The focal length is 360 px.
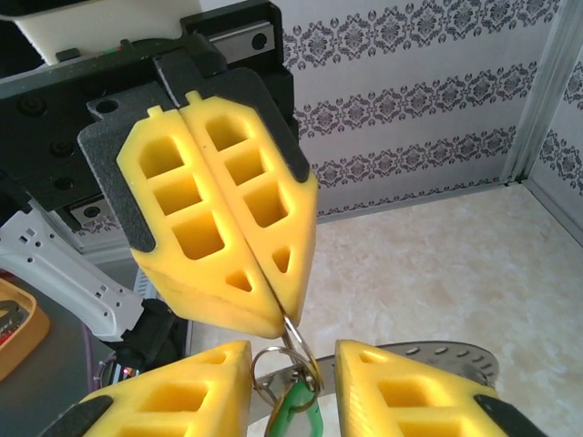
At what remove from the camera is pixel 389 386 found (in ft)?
0.23

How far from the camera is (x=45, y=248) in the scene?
39.9 cm

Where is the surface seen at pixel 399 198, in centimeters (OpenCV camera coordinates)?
(25.3, -5.5, 84.0)

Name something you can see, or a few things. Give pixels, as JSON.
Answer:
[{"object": "small silvery ring", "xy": [274, 369]}, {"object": "key", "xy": [296, 408]}]

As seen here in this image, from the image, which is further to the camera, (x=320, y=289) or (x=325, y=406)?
(x=320, y=289)

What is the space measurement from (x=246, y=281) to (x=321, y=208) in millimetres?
752

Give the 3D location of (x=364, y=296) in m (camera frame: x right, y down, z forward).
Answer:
(0.127, 0.129, 0.625)

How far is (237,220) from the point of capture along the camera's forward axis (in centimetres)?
8.9

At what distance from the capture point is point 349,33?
572mm

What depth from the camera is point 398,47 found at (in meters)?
0.60

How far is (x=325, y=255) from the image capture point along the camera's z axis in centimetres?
70.3

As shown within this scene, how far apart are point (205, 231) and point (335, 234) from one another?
0.66 metres

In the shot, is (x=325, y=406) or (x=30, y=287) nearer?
(x=325, y=406)

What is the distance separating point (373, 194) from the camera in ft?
2.69

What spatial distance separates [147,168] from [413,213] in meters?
0.71

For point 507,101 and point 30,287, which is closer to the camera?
point 507,101

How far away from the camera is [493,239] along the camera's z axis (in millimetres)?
668

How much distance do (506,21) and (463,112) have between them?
16.3 cm
